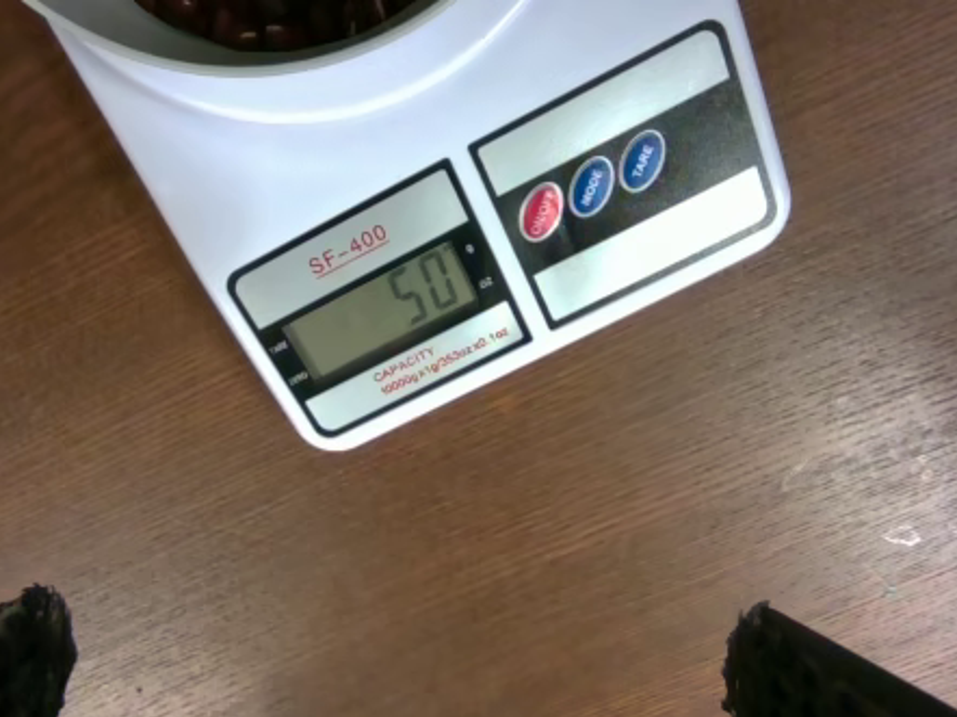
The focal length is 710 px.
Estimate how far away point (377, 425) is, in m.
0.208
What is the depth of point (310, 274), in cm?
19.1
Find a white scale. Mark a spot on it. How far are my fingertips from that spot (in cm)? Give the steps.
Where the fingertips would meet: pixel (406, 641), depth ≈ 9.5 cm
White scale: pixel (442, 191), depth ≈ 18.5 cm
Ahead = object depth - fingertip depth = 18.5 - 9.5 = 9.0 cm
Right of the fingertips ≈ 0.9 cm
Down from the fingertips ≈ -8.6 cm
Straight-line distance = sqrt(ahead^2 + right^2 + down^2) = sqrt(9.0^2 + 0.9^2 + (-8.6)^2) = 12.5 cm
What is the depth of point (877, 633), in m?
0.243
